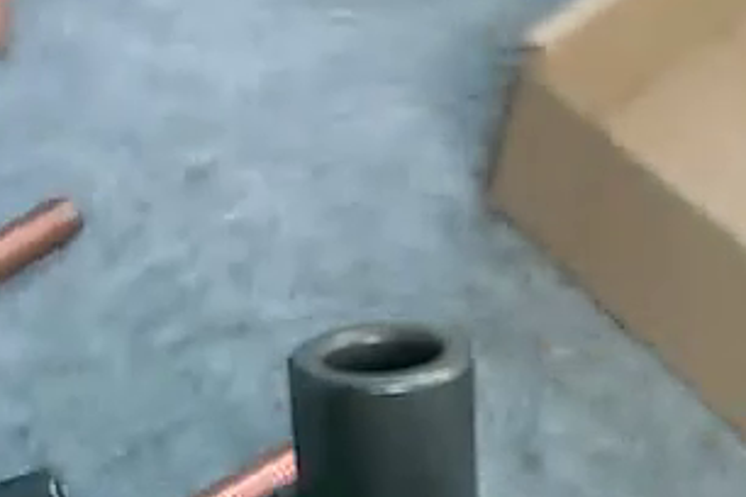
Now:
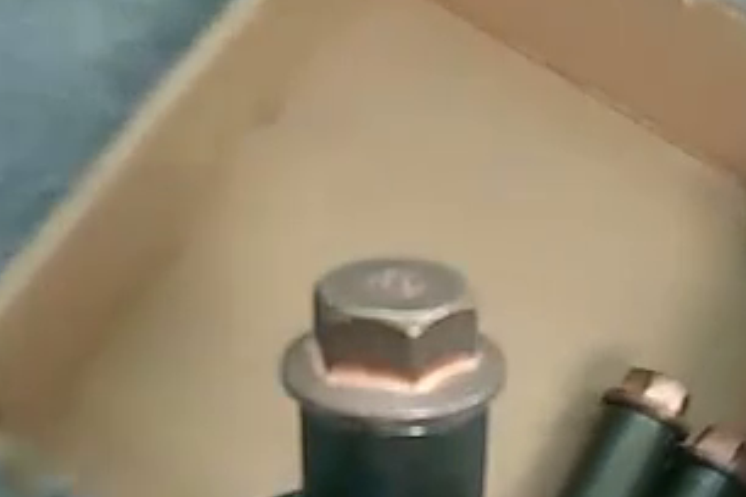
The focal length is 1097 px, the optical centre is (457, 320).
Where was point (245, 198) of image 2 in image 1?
[695, 81]
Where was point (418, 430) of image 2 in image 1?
moved
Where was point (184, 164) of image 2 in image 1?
[686, 6]
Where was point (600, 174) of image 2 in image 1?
out of view
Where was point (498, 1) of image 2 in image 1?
out of view
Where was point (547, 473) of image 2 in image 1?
out of view
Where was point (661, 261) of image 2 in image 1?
out of view
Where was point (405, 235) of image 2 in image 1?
out of view
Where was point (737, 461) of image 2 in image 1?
out of view
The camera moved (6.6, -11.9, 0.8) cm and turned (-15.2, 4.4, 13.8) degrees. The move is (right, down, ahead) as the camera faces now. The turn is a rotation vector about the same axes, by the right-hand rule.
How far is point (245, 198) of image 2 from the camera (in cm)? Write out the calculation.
Same point in image 1: (695, 81)
Lens distortion: small
Without the rotation = (695, 81) rotated by (15.2, -4.4, -13.8) degrees = (522, -290)
Parallax in y = -290 − 198 = -488 px
Pixels from centre = -290 − 320 = -610 px
Depth = (focal length × move down − pixels from centre × move ahead) / parallax = (1097 × (-11.9) − (-610) × 0.8) / (-488) = (-13054.3 − (-488)) / (-488) = -12566.3 / (-488) = 25.8 cm
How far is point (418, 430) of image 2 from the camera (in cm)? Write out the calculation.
Same point in image 1: it moved, so can't triangulate
Depth ≈ 9.8 cm
